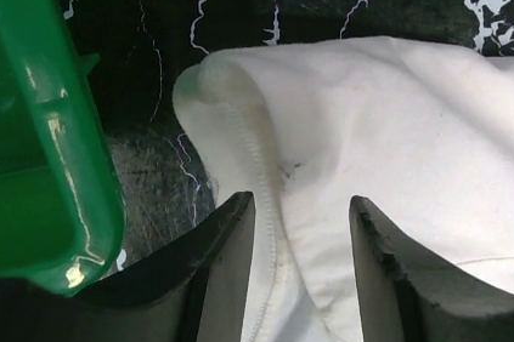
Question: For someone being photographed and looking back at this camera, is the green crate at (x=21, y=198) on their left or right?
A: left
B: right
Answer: B

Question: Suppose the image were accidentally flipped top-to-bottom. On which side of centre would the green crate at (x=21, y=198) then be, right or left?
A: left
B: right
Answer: A

